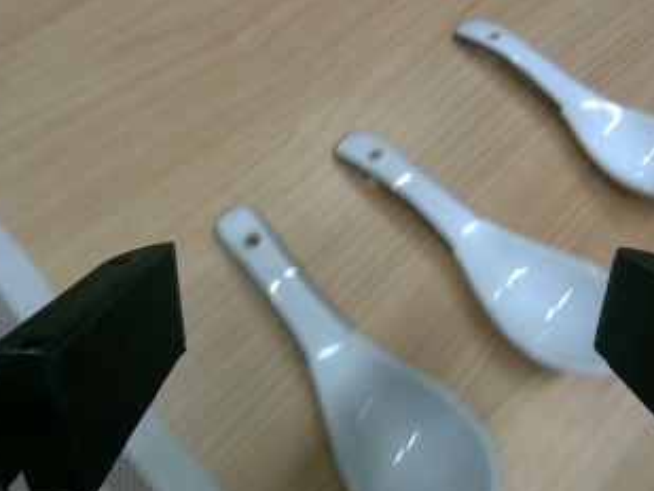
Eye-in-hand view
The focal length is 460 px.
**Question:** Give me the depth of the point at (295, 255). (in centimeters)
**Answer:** approx. 18.1cm

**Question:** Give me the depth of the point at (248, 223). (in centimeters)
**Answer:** approx. 17.8cm

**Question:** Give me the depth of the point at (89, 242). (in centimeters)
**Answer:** approx. 18.5cm

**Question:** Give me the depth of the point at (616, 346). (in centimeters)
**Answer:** approx. 8.4cm

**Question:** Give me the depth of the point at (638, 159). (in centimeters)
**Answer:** approx. 18.5cm

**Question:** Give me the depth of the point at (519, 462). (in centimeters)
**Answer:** approx. 14.9cm

